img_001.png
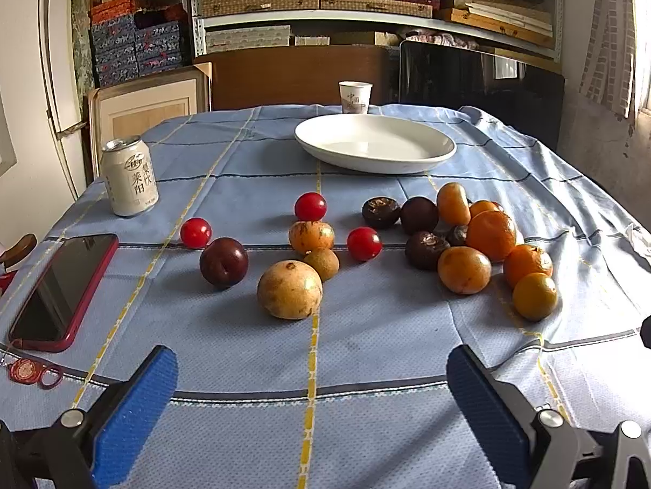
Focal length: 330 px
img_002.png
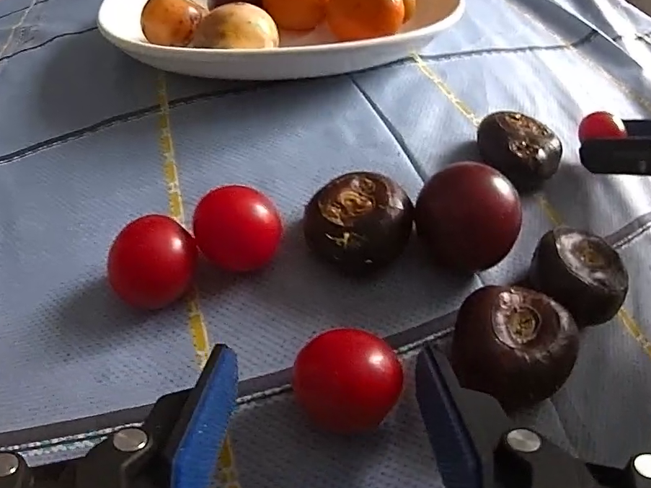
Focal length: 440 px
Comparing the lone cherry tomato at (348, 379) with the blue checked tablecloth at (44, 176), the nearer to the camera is the lone cherry tomato.
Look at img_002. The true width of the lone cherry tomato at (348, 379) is 30 mm.
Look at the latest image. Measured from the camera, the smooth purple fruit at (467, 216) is 142 mm away.
